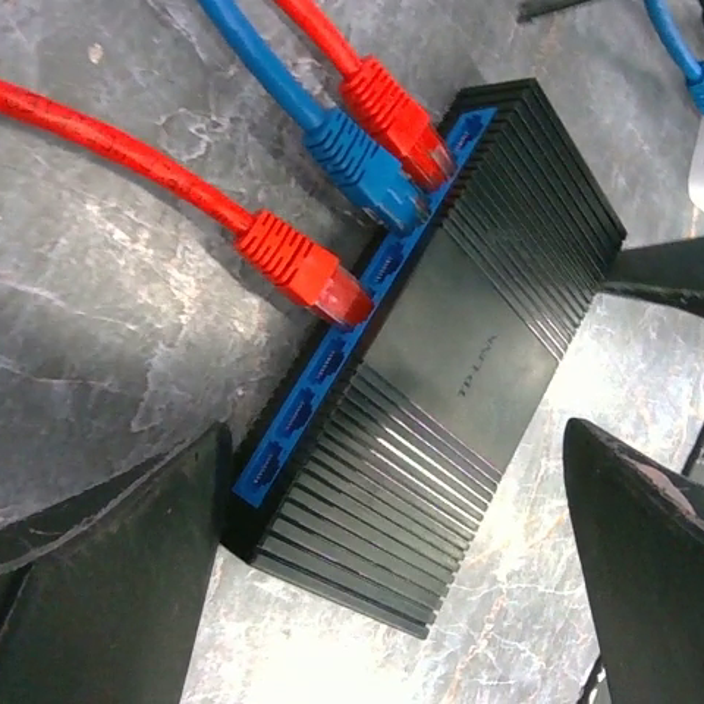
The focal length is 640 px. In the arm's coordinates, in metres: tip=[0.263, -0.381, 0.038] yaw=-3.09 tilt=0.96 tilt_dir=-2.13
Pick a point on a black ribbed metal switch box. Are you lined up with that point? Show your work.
Black ribbed metal switch box: at (385, 439)
Spot straight below the gripper: (385, 430)
Offset right in the picture ≈ 0.000 m
Offset up in the picture ≈ -0.002 m
Picture right, in the arm's axes = (cos(yaw), sin(yaw)) = (cos(-3.09), sin(-3.09)) = (-0.999, -0.052)
Picture up, in the arm's axes = (-sin(yaw), cos(yaw)) = (0.052, -0.999)
Move = offset right · picture right + offset up · picture up = 0.000 · (-0.999, -0.052) + (-0.002) · (0.052, -0.999) = (0.000, 0.002) m
Goal = tip + move = (0.263, -0.381) + (0.000, 0.002) = (0.263, -0.379) m
Distance to move = √(0.000² + 0.002²) = 0.002 m
Lined up (within 0.02 m)? 0.002 < 0.02, so yes
